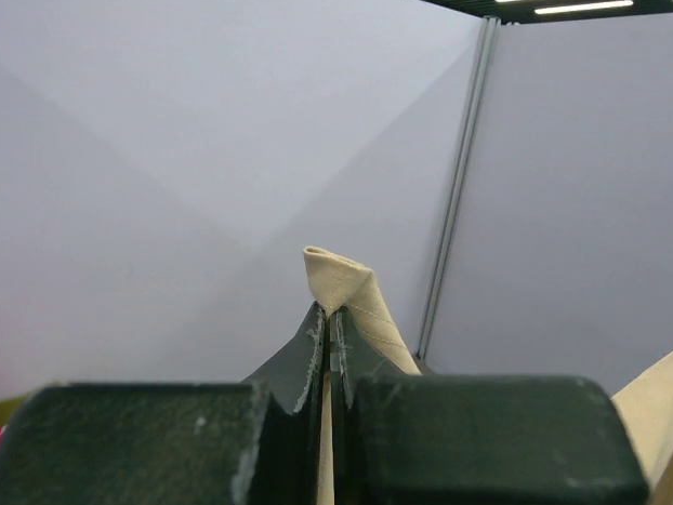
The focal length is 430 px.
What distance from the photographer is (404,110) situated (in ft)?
3.260

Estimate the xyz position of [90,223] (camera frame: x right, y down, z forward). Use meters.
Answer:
(-0.416, -0.049, 0.716)

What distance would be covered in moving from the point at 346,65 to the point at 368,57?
5.8 centimetres

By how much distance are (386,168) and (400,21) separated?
0.317 meters

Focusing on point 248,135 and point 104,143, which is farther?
point 248,135

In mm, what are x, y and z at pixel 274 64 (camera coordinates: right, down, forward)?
(-117, -353, 797)

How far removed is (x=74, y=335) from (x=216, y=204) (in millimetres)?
348

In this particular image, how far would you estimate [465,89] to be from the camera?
1.068m

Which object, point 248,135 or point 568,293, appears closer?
point 248,135

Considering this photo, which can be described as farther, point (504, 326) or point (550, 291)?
point (504, 326)

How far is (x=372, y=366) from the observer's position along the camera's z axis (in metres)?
0.087

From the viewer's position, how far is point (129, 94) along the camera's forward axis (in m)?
0.685

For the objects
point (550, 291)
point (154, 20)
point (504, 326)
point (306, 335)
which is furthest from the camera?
point (504, 326)

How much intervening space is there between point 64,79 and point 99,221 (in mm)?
224

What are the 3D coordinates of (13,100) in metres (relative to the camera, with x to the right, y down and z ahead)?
(-0.465, -0.220, 0.610)

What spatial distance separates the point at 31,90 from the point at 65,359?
460 millimetres

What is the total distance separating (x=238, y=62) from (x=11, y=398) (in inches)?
27.97

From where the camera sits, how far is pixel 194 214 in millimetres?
807

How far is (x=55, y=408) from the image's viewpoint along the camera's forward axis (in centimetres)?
3.3

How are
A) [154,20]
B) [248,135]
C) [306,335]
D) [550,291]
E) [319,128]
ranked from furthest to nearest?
[550,291], [319,128], [248,135], [154,20], [306,335]

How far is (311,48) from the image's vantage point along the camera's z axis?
826 millimetres

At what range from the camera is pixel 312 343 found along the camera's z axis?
101mm

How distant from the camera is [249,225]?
87.9 centimetres
